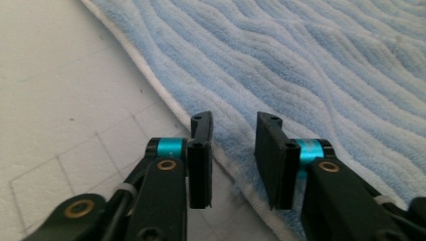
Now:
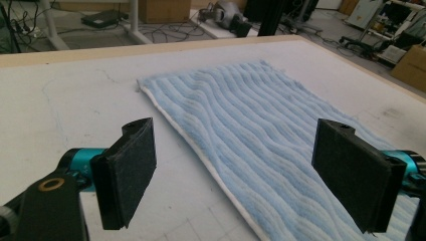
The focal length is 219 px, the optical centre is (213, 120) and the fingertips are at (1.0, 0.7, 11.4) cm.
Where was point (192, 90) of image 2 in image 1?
out of view
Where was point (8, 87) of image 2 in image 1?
out of view
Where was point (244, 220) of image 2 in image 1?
[185, 128]
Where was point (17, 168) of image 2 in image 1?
out of view
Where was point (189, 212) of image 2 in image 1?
[100, 123]
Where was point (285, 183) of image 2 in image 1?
[257, 67]
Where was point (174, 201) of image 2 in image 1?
[79, 110]
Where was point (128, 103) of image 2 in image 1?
out of view
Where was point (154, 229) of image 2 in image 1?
[41, 150]
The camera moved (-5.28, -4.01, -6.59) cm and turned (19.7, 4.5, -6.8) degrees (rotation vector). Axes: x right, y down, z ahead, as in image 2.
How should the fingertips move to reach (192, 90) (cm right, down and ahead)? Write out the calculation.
Match in image 1: out of view, so can't triangulate
Depth ≈ 30.2 cm
Right of the camera = (x − centre x) × depth ÷ focal length = (192 − 213) × 30.2 ÷ 219 = -2.9 cm
Down from the camera = (y − centre y) × depth ÷ focal length = (90 − 120) × 30.2 ÷ 219 = -4.1 cm
Offset = (right, down, depth) − fingertips = (-2.9, -4.1, 30.2) − (1.0, 0.7, 11.4) = (-3.9, -4.8, 18.8) cm
Would closing now pinch that exact spot? no
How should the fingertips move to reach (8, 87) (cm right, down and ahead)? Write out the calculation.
Match in image 1: out of view, so can't triangulate
Depth ≈ 23.3 cm
Right of the camera ≈ -22.0 cm
Down from the camera ≈ -3.5 cm
Offset = (right, down, depth) − fingertips = (-22.0, -3.5, 23.3) − (1.0, 0.7, 11.4) = (-23.0, -4.2, 11.9) cm
Would closing now pinch that exact spot? no
